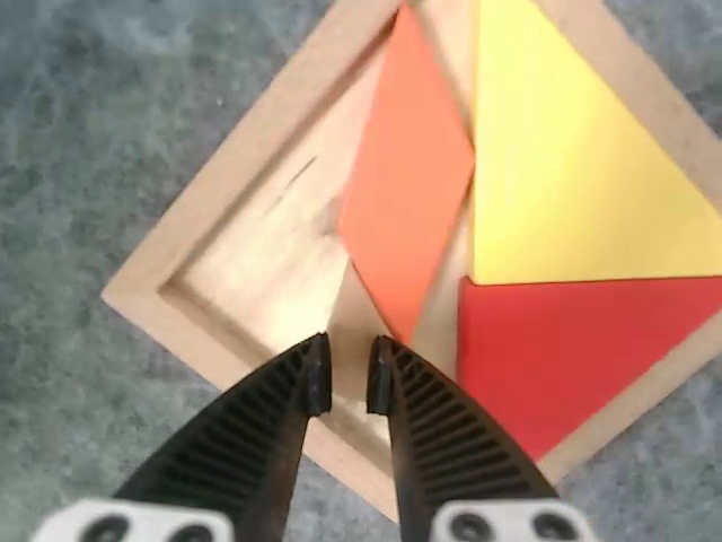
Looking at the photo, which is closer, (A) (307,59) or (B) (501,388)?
(A) (307,59)

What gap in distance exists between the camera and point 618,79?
108 millimetres

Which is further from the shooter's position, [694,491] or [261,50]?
[694,491]

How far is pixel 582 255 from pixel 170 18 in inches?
4.01

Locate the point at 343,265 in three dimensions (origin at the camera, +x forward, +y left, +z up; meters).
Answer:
(0.121, 0.007, 0.001)

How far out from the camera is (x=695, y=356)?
128 millimetres

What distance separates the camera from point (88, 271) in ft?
0.39

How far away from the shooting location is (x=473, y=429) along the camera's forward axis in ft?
0.31

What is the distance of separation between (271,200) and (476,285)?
52 millimetres

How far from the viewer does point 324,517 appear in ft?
0.47

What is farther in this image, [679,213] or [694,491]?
[694,491]

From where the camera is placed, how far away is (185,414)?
0.13 m

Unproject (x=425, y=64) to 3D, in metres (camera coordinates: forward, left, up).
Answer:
(0.106, -0.011, 0.043)

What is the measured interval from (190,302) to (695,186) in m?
0.12

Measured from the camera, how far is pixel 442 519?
0.07 metres

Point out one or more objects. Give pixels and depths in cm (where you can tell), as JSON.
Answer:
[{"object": "yellow triangle", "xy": [563, 169]}, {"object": "square wooden tray", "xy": [240, 159], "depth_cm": 10.8}, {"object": "red triangle", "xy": [563, 350], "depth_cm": 12.5}, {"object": "orange parallelogram", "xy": [406, 181]}]

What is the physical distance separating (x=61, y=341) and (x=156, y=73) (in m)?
0.07

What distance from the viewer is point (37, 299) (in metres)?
0.12
